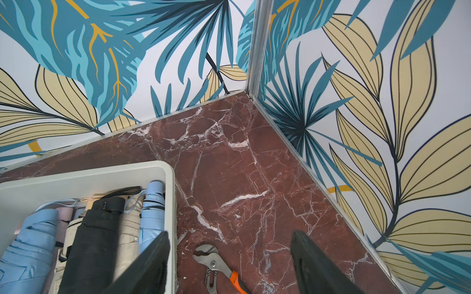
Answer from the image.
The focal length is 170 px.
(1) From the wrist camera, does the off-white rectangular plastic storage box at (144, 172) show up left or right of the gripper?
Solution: left
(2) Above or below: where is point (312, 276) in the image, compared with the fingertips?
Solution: below
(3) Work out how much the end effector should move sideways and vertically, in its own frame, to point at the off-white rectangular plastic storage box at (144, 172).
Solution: left 16.2 cm; down 9.0 cm
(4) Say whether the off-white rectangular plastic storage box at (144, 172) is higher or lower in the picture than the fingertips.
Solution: higher
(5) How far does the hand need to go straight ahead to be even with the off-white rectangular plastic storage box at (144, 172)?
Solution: 18.8 cm
